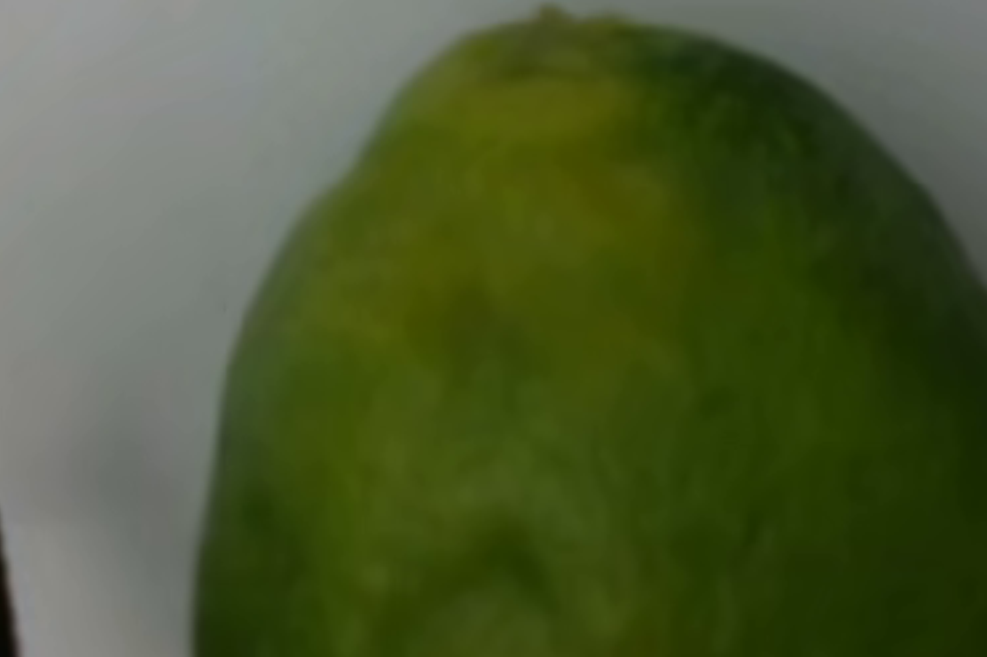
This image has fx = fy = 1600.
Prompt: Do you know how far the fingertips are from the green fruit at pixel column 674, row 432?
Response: It's 39mm.

